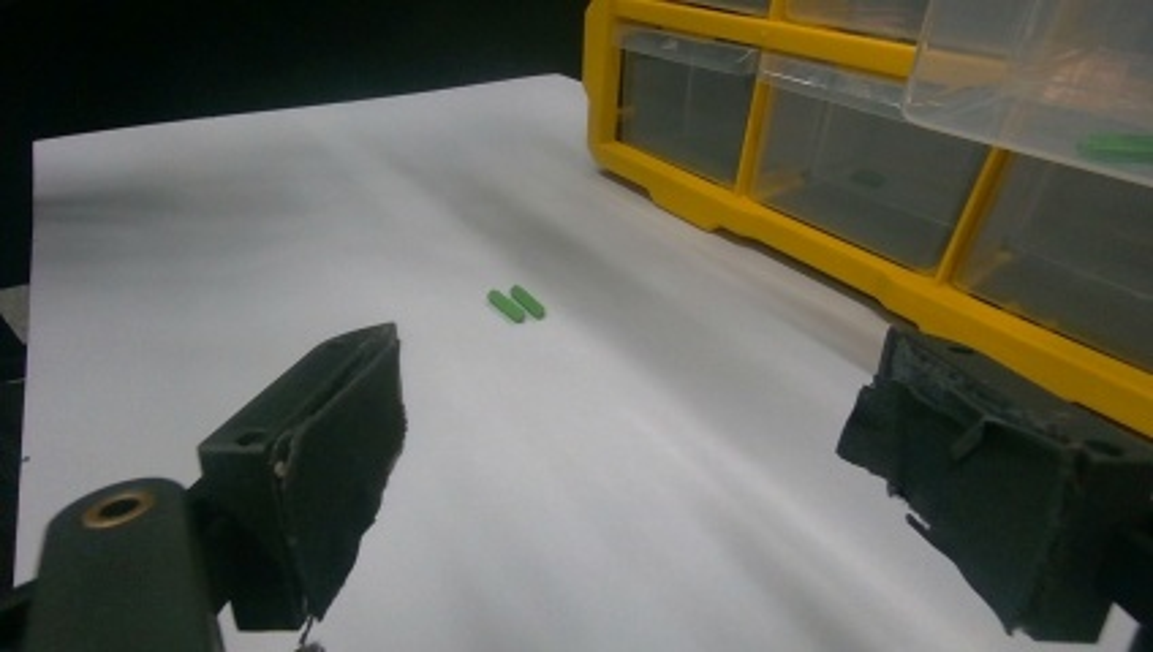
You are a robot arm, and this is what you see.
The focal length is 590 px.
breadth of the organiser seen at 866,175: 107 mm
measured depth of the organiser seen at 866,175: 289 mm
